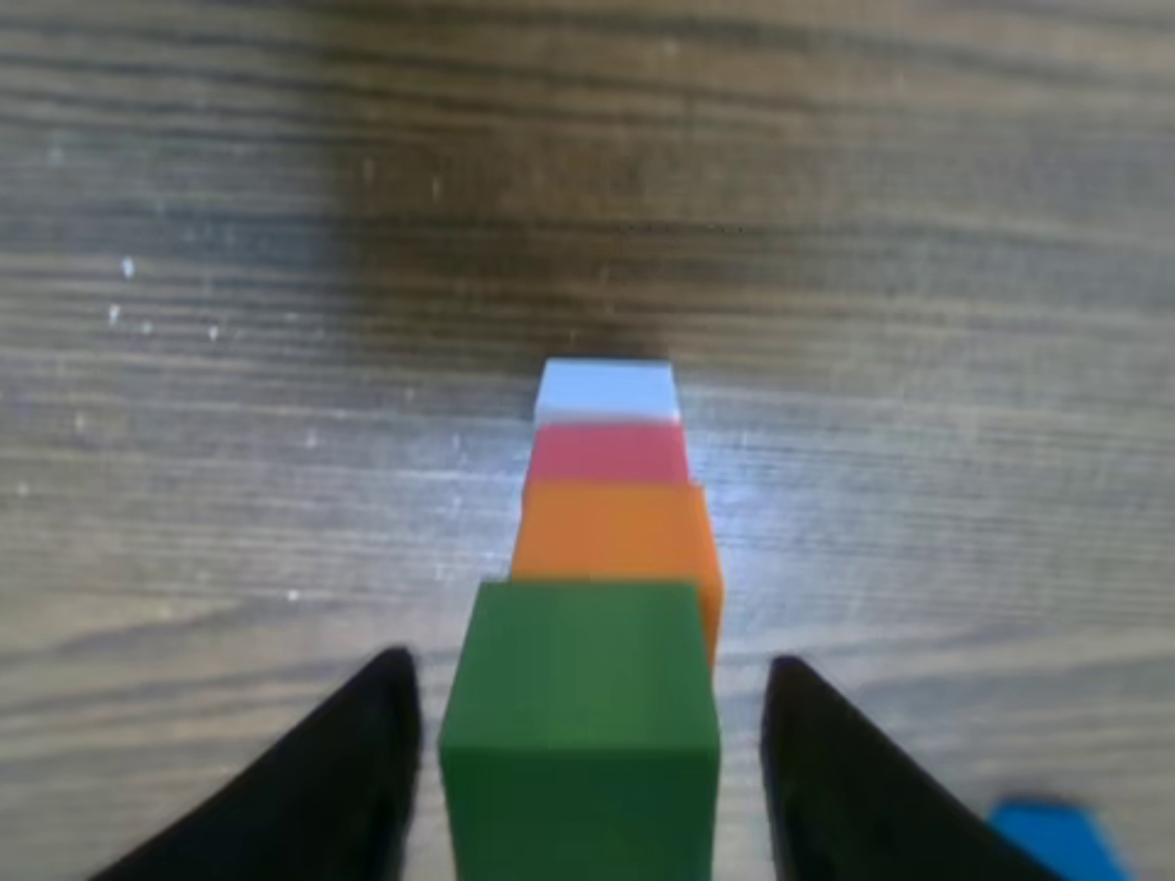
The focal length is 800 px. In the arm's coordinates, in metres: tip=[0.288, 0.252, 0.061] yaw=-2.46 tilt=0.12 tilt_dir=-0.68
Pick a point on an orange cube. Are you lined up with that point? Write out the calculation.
Orange cube: pixel (627, 532)
Spot straight below the gripper: (588, 694)
Error right in the image ≈ 0.004 m
Error up in the image ≈ 0.014 m
Image right, in the arm's axes = (cos(yaw), sin(yaw)) = (cos(-2.46), sin(-2.46)) = (-0.777, -0.630)
Image up, in the arm's axes = (-sin(yaw), cos(yaw)) = (0.630, -0.777)
Move = error right · image right + error up · image up = 0.004 · (-0.777, -0.630) + 0.014 · (0.630, -0.777) = (0.006, -0.013) m
New position = tip + move = (0.288, 0.252) + (0.006, -0.013) = (0.294, 0.239) m
Distance to move = √(0.006² + (-0.013)²) = 0.014 m
Lined up (within 0.02 m)? 0.014 < 0.02, so yes
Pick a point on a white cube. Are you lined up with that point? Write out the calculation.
White cube: pixel (608, 387)
Spot straight below the gripper: (588, 694)
Error right in the image ≈ 0.000 m
Error up in the image ≈ 0.019 m
Image right, in the arm's axes = (cos(yaw), sin(yaw)) = (cos(-2.46), sin(-2.46)) = (-0.777, -0.630)
Image up, in the arm's axes = (-sin(yaw), cos(yaw)) = (0.630, -0.777)
Move = error right · image right + error up · image up = 0.000 · (-0.777, -0.630) + 0.019 · (0.630, -0.777) = (0.012, -0.015) m
New position = tip + move = (0.288, 0.252) + (0.012, -0.015) = (0.300, 0.237) m
Distance to move = √(0.012² + (-0.015)²) = 0.019 m
Lined up (within 0.02 m)? 0.019 < 0.02, so yes
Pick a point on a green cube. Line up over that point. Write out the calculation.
Green cube: pixel (578, 718)
Spot straight below the gripper: (588, 694)
Error right in the image ≈ -0.001 m
Error up in the image ≈ 0.011 m, ignoring height (the point only appears below the landing spot because of the viewpoint)
Image right, in the arm's axes = (cos(yaw), sin(yaw)) = (cos(-2.46), sin(-2.46)) = (-0.777, -0.630)
Image up, in the arm's axes = (-sin(yaw), cos(yaw)) = (0.630, -0.777)
Move = error right · image right + error up · image up = -0.001 · (-0.777, -0.630) + 0.011 · (0.630, -0.777) = (0.008, -0.008) m
New position = tip + move = (0.288, 0.252) + (0.008, -0.008) = (0.296, 0.244) m
Distance to move = √(0.008² + (-0.008)²) = 0.011 m
Lined up already (within 0.02 m)? 0.011 < 0.02, so yes
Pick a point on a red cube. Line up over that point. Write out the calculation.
Red cube: pixel (610, 451)
Spot straight below the gripper: (588, 694)
Error right in the image ≈ 0.001 m
Error up in the image ≈ 0.016 m
Image right, in the arm's axes = (cos(yaw), sin(yaw)) = (cos(-2.46), sin(-2.46)) = (-0.777, -0.630)
Image up, in the arm's axes = (-sin(yaw), cos(yaw)) = (0.630, -0.777)
Move = error right · image right + error up · image up = 0.001 · (-0.777, -0.630) + 0.016 · (0.630, -0.777) = (0.009, -0.013) m
New position = tip + move = (0.288, 0.252) + (0.009, -0.013) = (0.297, 0.239) m
Distance to move = √(0.009² + (-0.013)²) = 0.016 m
Lined up already (within 0.02 m)? 0.016 < 0.02, so yes
